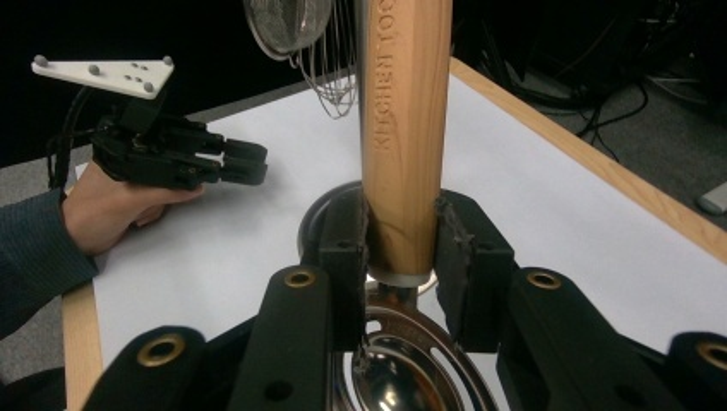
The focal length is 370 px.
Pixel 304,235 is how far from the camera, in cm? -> about 36.0 centimetres
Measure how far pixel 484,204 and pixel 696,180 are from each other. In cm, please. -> about 131.8 centimetres
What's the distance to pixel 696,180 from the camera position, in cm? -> about 124.2 centimetres
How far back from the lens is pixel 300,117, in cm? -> about 49.1 centimetres
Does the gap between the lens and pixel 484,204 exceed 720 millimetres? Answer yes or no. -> no
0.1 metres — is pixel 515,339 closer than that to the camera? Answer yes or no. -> yes
